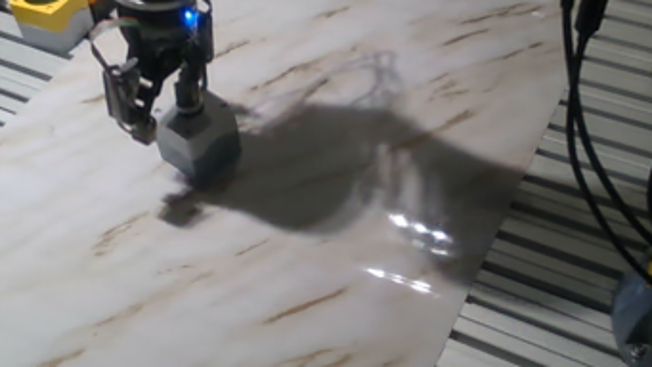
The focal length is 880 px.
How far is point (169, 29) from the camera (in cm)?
82.3
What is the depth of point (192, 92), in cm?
95.8
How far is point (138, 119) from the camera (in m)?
0.886
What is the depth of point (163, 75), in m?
0.870
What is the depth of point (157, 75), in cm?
86.9
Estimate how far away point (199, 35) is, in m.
0.918
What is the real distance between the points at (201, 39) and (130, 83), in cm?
11.9
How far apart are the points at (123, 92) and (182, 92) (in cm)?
13.1
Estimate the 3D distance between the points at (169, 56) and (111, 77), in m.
0.066
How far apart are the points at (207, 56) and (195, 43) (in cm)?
1.9
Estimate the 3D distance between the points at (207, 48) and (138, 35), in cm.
11.7
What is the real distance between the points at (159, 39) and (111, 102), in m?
0.084
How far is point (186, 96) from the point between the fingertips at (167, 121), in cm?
3.8
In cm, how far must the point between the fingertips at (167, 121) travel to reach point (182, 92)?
3.9
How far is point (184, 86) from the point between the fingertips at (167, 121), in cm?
4.3
